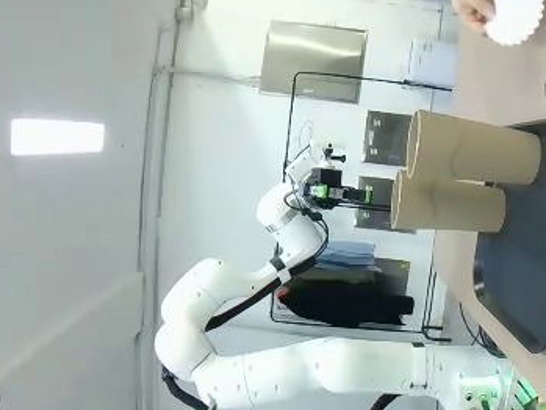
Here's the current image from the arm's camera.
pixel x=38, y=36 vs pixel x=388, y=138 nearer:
pixel x=38, y=36
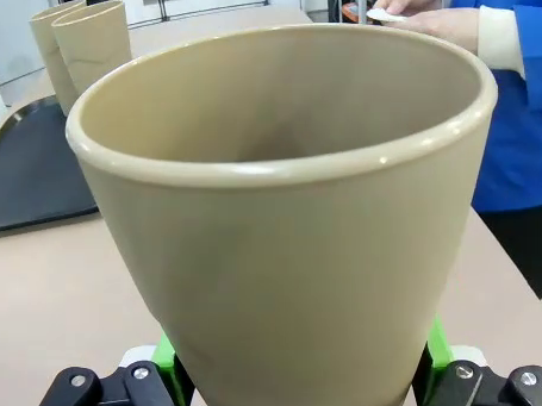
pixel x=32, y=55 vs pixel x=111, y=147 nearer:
pixel x=111, y=147
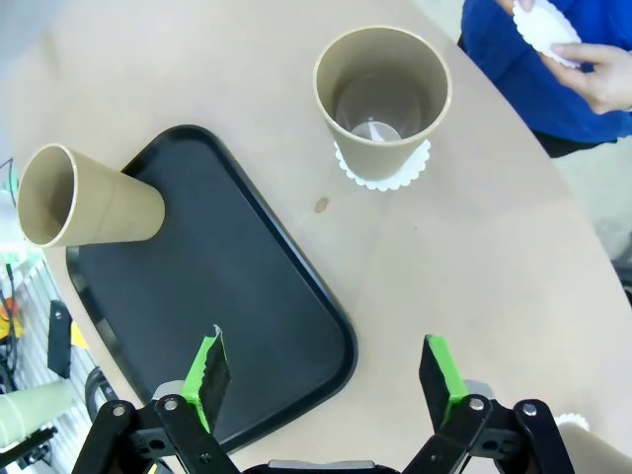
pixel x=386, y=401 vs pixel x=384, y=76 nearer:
pixel x=384, y=76
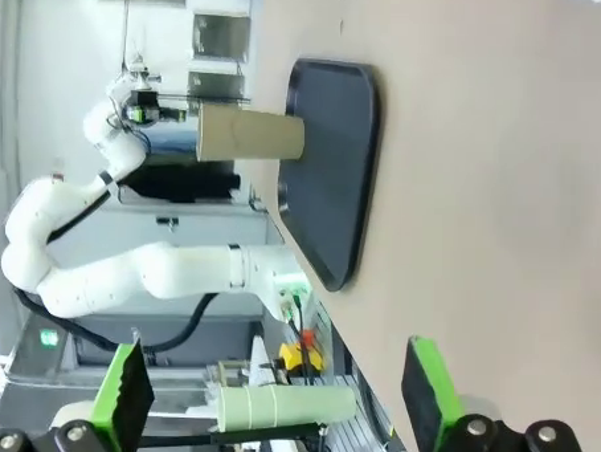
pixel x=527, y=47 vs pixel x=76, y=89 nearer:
pixel x=527, y=47
